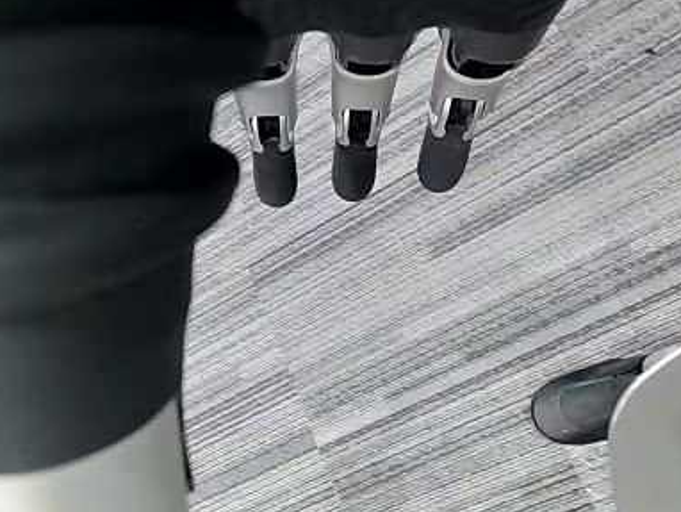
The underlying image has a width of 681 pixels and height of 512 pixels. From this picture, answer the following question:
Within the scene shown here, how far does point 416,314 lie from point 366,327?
0.201 ft

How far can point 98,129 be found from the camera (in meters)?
0.046

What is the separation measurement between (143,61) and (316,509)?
2.194 ft

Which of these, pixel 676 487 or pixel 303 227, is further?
pixel 303 227

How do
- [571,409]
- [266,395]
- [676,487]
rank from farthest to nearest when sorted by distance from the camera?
[266,395]
[571,409]
[676,487]

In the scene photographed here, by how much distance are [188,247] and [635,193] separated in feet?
2.022

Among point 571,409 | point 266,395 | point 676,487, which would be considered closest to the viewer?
point 676,487

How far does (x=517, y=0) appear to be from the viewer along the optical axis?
8.1 centimetres

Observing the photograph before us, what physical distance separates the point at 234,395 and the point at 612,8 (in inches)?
24.95

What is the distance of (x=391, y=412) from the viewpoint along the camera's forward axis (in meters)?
0.623

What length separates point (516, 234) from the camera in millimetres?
611

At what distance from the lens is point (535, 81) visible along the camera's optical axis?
62.3 cm

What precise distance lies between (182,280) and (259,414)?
646mm

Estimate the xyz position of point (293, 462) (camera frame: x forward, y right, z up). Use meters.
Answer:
(0.653, -0.057, -0.247)

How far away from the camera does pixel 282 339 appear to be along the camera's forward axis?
677 mm

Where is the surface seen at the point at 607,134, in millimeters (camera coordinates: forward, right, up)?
(594, 287, 131)

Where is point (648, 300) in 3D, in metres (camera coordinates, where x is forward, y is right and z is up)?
(0.563, 0.310, -0.045)

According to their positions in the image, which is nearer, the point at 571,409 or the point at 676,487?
the point at 676,487

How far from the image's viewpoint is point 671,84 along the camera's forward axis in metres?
0.579

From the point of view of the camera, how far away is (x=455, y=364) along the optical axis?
1.985 ft

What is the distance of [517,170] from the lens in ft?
2.032

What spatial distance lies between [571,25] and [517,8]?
2.048 feet

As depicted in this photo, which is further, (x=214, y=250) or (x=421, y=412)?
(x=214, y=250)
